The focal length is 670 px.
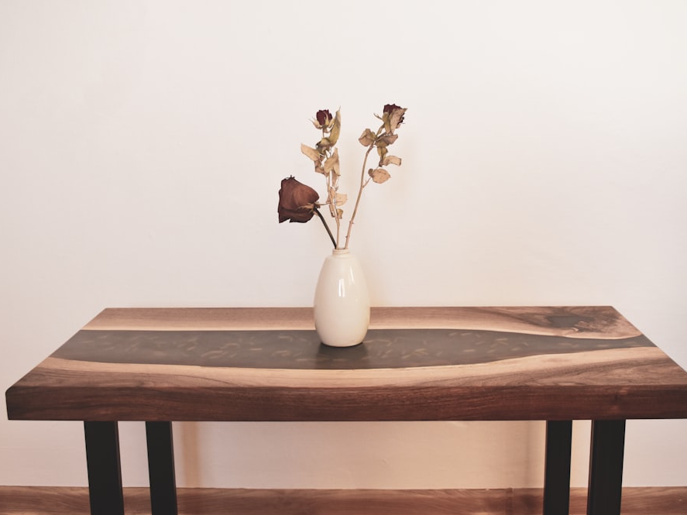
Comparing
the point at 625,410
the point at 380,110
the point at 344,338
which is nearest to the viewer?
the point at 625,410

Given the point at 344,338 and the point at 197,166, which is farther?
the point at 197,166

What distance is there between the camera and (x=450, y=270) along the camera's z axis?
1.61m

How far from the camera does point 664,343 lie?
1.62 meters

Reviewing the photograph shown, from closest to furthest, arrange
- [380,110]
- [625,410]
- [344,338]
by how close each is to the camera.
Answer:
[625,410] → [344,338] → [380,110]

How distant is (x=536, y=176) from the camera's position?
5.13 ft

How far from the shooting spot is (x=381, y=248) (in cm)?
161

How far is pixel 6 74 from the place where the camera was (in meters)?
1.58

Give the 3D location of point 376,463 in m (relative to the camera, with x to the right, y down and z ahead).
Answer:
(0.08, 0.52, 1.69)

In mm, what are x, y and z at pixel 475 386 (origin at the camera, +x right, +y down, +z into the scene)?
(215, 210, 1083)

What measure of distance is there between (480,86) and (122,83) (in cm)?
83

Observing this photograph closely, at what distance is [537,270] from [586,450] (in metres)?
0.48

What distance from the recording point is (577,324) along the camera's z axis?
4.53ft

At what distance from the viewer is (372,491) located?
1.69 metres

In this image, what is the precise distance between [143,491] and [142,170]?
81 centimetres

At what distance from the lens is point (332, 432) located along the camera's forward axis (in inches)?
66.2

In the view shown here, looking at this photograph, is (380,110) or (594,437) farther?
(380,110)

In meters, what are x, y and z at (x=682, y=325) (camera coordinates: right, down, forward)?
(0.82, 0.17, 1.61)

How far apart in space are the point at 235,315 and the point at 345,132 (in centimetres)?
49

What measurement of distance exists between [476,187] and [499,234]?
126mm

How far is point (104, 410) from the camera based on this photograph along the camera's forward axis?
1.12m

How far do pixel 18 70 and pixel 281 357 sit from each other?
3.13 ft

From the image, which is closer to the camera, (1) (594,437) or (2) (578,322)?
(1) (594,437)
